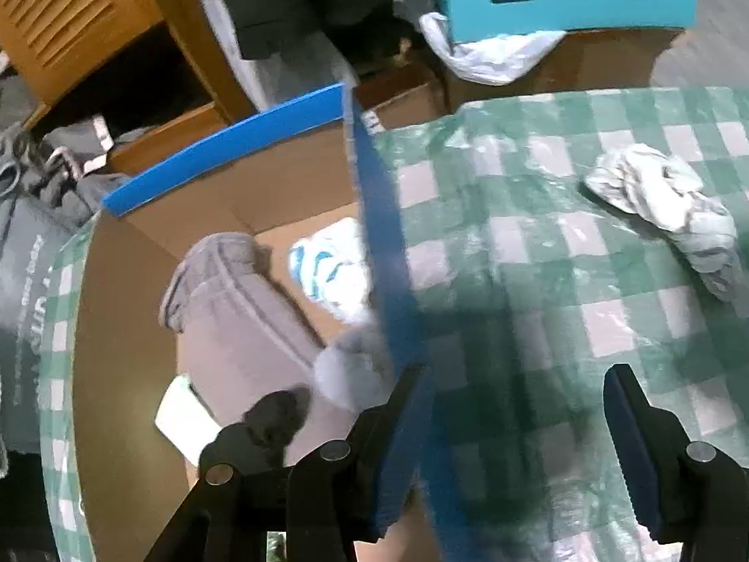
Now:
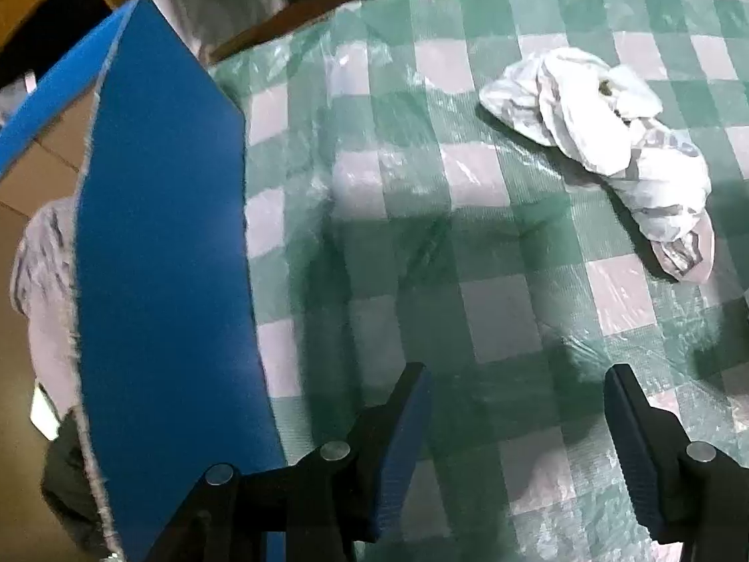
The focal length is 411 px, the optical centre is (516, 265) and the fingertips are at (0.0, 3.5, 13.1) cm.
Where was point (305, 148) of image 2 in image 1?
[458, 212]
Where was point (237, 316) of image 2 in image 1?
[410, 332]
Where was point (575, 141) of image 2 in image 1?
[650, 209]
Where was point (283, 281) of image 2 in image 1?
[451, 305]
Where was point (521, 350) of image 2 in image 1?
[620, 349]
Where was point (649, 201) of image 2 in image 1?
[698, 247]
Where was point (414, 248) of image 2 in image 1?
[549, 282]
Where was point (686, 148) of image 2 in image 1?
[719, 210]
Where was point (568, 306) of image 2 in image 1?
[649, 319]
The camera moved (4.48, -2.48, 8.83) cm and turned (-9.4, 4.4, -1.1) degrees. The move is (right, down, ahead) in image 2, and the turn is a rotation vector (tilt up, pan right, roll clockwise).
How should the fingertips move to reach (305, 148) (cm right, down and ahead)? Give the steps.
In image 1: (458, 212)
Lens distortion: too large to triangulate
Depth ≈ 17.9 cm
Right of the camera ≈ -10.5 cm
Down from the camera ≈ -5.8 cm
Offset = (right, down, depth) − fingertips = (-10.5, -5.8, 17.9) − (0.0, 3.5, 13.1) = (-10.5, -9.3, 4.8) cm
Is that point where the fingertips would close? no
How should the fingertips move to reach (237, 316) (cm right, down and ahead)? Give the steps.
In image 1: (410, 332)
Lens distortion: too large to triangulate
Depth ≈ 15.0 cm
Right of the camera ≈ -12.3 cm
Down from the camera ≈ 2.3 cm
Offset = (right, down, depth) − fingertips = (-12.3, 2.3, 15.0) − (0.0, 3.5, 13.1) = (-12.3, -1.2, 1.9) cm
Is that point where the fingertips would close? no
